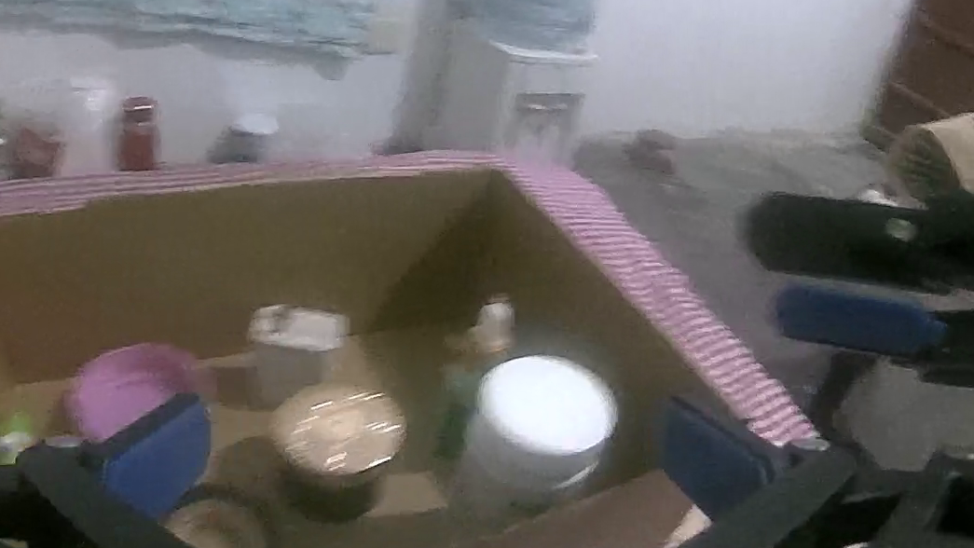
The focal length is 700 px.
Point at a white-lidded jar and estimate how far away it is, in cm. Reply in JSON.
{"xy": [544, 416], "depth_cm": 22.8}
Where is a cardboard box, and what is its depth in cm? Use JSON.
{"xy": [16, 298], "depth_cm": 30.5}
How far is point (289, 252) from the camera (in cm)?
37.2
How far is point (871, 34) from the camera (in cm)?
230.8
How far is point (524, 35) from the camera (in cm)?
147.8
